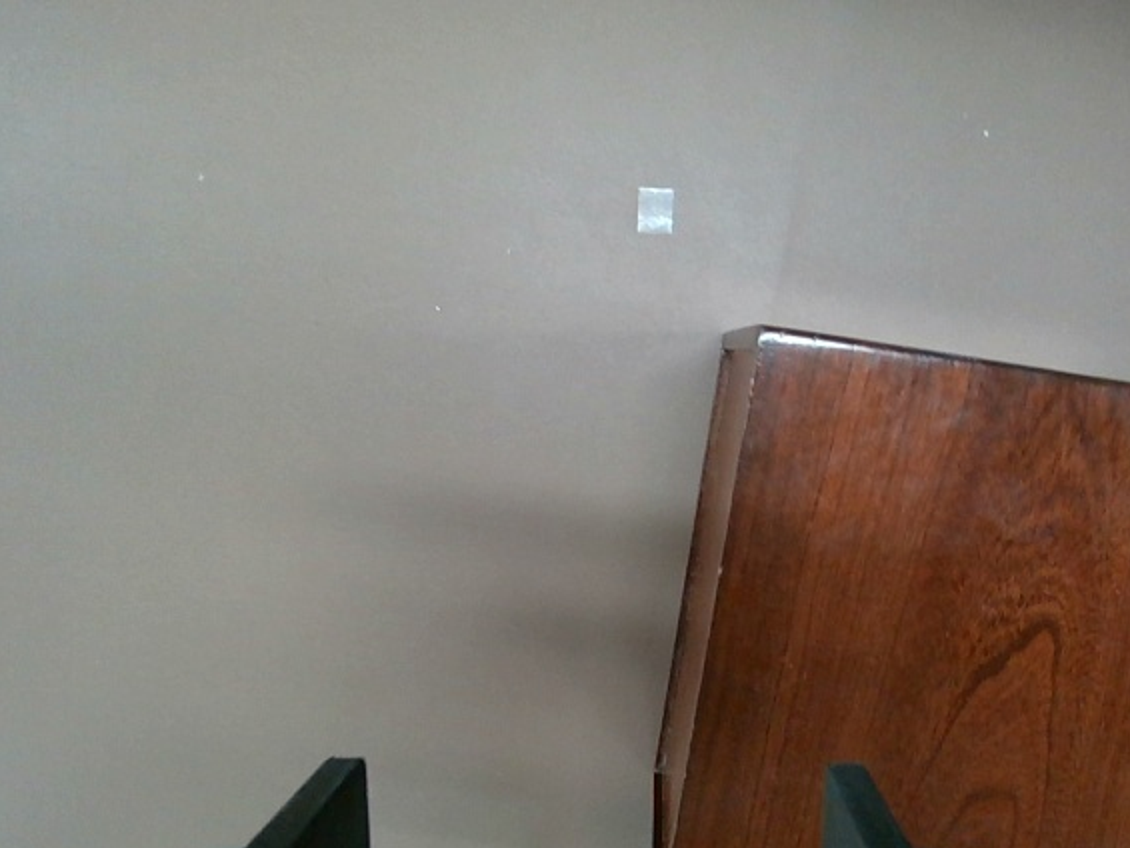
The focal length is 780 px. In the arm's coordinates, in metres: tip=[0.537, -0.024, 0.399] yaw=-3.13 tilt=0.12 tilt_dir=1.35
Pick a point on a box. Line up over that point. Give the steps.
Box: at (979, 639)
Going straight down, the gripper lands at: (644, 462)
Offset right in the picture ≈ 0.162 m
Offset up in the picture ≈ -0.051 m
Picture right, in the arm's axes = (cos(yaw), sin(yaw)) = (cos(-3.13), sin(-3.13)) = (-1.000, -0.012)
Picture up, in the arm's axes = (-sin(yaw), cos(yaw)) = (0.012, -1.000)
Move = offset right × picture right + offset up × picture up = 0.162 × (-1.000, -0.012) + (-0.051) × (0.012, -1.000) = (-0.163, 0.049) m
Target = tip + move = (0.537, -0.024) + (-0.163, 0.049) = (0.374, 0.025) m
Distance to move = √((-0.163)² + 0.049²) = 0.170 m
Already lined up (within 0.02 m)? 0.170 ≥ 0.02, so no
